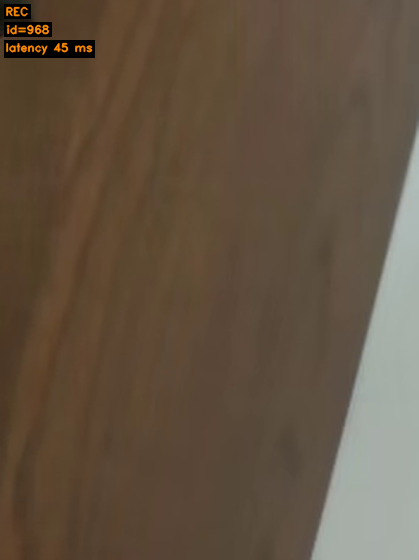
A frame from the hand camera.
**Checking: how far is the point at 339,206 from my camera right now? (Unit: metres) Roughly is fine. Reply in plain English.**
The depth is 0.54 m.

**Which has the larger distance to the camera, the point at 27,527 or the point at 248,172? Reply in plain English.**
I'd go with the point at 248,172.

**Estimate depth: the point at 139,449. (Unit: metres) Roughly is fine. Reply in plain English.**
About 0.39 m.

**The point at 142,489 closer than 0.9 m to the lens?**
yes

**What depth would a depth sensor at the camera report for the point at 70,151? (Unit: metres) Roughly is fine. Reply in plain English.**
It's 0.33 m away.

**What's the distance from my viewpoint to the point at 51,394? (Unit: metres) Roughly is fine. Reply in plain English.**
The depth is 0.34 m.

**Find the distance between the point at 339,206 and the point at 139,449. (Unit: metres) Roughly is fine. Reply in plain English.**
~0.23 m

